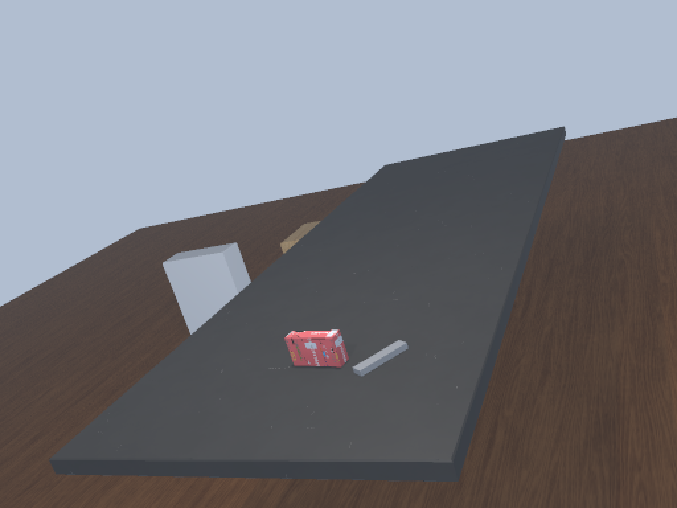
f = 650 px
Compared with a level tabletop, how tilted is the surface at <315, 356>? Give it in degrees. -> 90°
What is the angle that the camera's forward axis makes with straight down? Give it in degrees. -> 73°
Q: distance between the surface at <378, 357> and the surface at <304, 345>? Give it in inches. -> 4.8 inches
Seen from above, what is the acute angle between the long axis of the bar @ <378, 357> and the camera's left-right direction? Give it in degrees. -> 33°
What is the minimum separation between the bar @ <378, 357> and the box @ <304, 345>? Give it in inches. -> 1.4 inches
